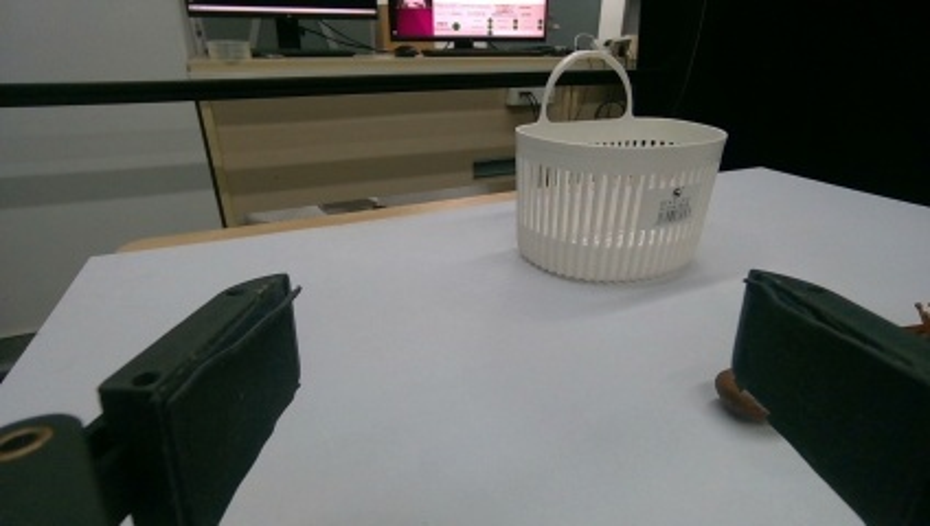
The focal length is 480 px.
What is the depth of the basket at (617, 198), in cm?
34.4
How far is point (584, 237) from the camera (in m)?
0.335
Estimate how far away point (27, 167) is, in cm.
111.8
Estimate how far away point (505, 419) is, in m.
0.223
